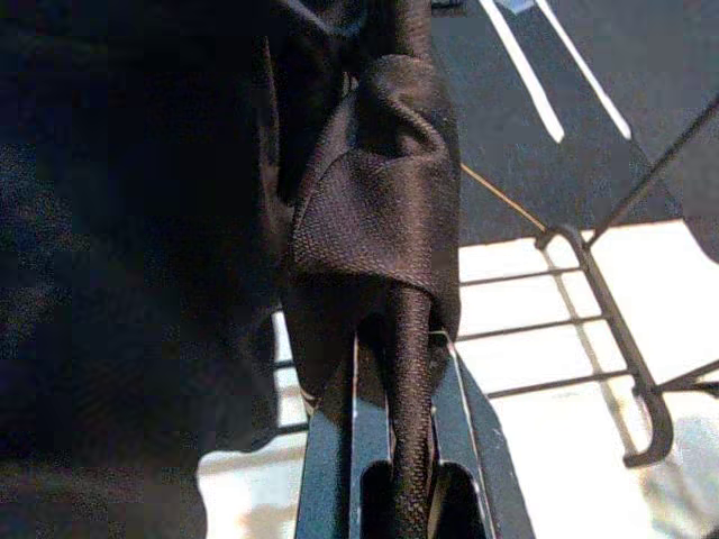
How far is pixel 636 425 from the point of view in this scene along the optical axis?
0.85m

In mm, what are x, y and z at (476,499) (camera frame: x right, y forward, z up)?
(16, 63, -32)

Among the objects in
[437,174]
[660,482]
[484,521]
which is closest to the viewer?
[484,521]

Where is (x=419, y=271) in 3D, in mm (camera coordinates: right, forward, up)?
(11, 87, 0)

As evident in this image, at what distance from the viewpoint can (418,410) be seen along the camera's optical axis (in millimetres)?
71

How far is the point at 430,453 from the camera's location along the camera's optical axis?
0.225 feet

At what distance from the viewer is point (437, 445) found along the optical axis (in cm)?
6.8

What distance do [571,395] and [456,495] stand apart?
92.3 centimetres

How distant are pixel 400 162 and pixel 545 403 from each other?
88.3cm

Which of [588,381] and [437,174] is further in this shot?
[588,381]

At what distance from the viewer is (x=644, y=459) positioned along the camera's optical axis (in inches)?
31.53

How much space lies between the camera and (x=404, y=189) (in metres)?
0.10

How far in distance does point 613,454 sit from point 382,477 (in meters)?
0.94

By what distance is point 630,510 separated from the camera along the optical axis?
78.1 centimetres

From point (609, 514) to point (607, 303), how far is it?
1.217 feet

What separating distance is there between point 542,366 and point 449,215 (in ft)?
2.93

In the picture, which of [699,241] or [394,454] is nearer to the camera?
[394,454]

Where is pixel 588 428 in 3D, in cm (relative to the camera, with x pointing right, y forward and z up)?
(42.0, 84.6, -29.8)

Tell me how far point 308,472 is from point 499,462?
29mm

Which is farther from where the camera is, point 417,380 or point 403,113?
point 403,113

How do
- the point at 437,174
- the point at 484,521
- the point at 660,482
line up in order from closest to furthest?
the point at 484,521 → the point at 437,174 → the point at 660,482

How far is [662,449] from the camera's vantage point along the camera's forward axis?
2.535ft

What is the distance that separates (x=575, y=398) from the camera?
0.87 metres
